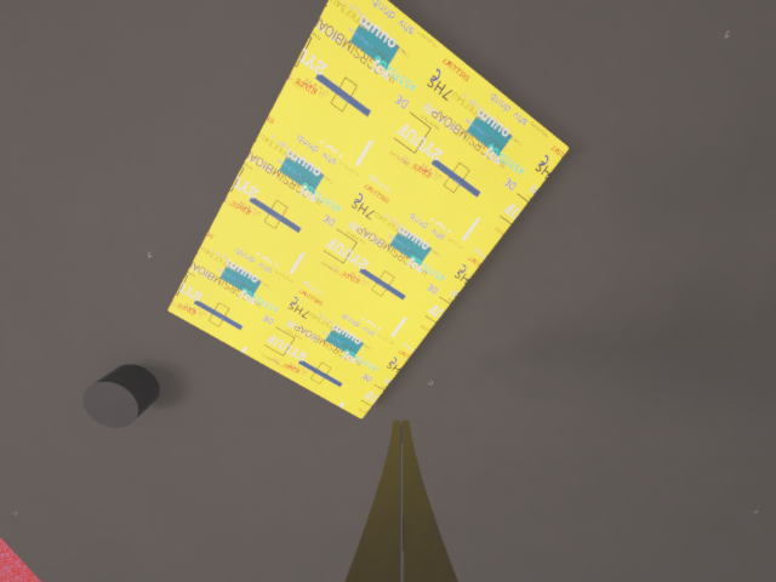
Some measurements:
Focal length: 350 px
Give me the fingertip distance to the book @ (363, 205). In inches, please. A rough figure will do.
Estimated at 4 inches.
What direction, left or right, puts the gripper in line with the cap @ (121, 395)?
Hmm, left.
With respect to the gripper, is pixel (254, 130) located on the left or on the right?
That's left.
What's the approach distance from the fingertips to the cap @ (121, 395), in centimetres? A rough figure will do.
4 centimetres.
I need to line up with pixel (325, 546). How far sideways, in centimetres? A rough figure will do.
Should be 6 centimetres left.
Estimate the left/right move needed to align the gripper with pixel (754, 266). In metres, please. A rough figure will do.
Looks like 0.20 metres right.
